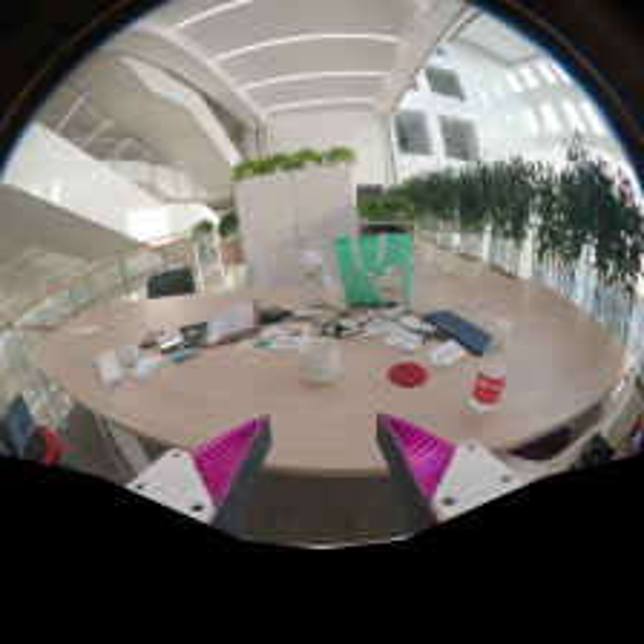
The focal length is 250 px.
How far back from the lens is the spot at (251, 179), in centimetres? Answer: 265 cm, roughly.
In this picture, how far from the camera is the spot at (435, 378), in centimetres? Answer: The spot at (435, 378) sits about 50 cm away.
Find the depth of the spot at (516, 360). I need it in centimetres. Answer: The depth is 50 cm.
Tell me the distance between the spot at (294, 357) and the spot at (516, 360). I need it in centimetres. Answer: Roughly 59 cm.
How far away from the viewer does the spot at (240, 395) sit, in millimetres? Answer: I'd say 505 mm.
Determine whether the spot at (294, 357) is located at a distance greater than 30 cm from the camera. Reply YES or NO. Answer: YES
